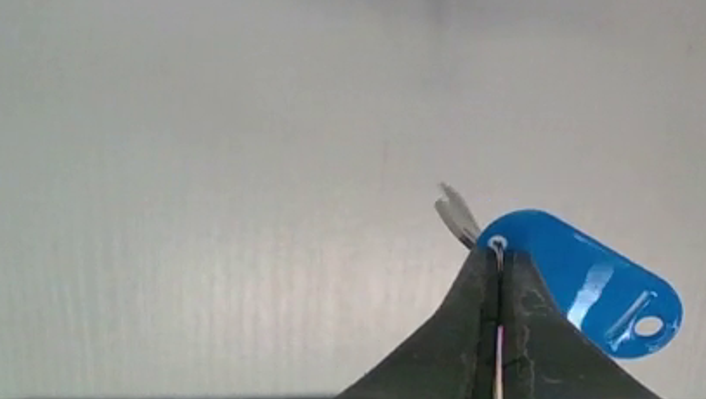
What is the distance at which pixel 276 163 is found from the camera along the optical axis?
8.99 inches

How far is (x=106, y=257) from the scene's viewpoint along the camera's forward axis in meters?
0.232

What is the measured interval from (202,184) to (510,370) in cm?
15.6

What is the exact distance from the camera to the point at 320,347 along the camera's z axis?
251 mm

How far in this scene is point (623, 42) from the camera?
0.226 meters

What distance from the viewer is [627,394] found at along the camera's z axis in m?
0.077

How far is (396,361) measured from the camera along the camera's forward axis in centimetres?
9.1

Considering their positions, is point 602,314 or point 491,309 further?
point 602,314

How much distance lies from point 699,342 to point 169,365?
189 mm

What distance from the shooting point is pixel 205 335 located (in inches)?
9.63

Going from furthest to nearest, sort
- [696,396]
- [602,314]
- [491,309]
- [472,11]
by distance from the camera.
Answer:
[696,396] → [472,11] → [602,314] → [491,309]

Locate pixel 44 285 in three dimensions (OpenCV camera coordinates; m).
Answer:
(-0.085, 0.024, 0.233)

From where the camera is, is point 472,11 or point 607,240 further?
point 607,240

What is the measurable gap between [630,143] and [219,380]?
6.04 inches

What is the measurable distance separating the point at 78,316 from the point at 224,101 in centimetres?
7.7

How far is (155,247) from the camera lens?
23.3 cm

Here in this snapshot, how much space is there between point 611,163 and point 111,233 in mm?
154

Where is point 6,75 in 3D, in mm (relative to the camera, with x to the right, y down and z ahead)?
(-87, -32, 212)

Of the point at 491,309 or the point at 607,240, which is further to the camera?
the point at 607,240

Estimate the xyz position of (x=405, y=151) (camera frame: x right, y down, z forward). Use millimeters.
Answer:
(17, -15, 231)

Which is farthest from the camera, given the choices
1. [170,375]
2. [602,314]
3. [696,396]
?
[696,396]

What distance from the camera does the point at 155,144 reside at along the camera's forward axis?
22.3 centimetres

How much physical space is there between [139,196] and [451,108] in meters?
0.093
